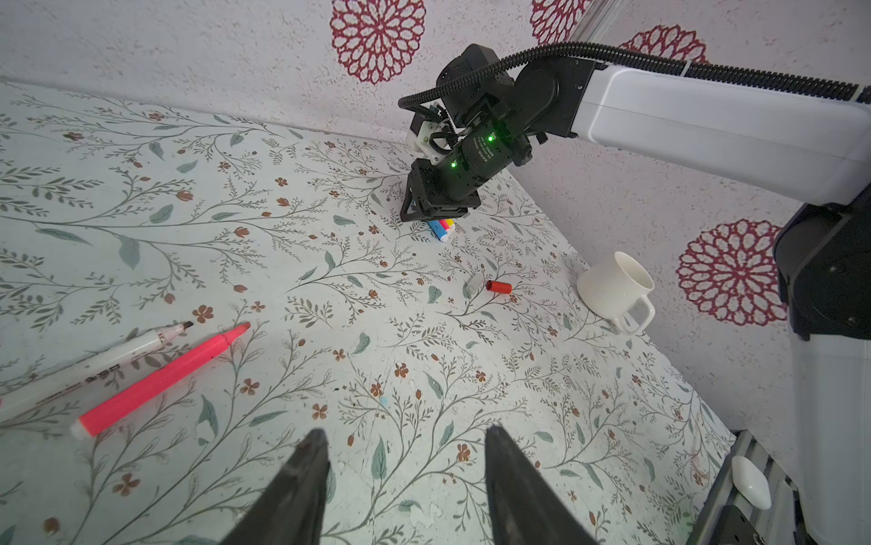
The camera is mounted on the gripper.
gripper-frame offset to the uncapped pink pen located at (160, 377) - left by 18.6 centimeters, then down by 8.4 centimeters, then forward by 11.3 centimeters
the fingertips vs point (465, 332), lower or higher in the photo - lower
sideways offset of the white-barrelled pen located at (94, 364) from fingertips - left by 22.3 centimeters
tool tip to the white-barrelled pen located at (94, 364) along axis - 10.7 centimeters
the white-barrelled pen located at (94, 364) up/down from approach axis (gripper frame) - down by 6.6 centimeters
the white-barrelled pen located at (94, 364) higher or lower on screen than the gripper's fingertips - higher
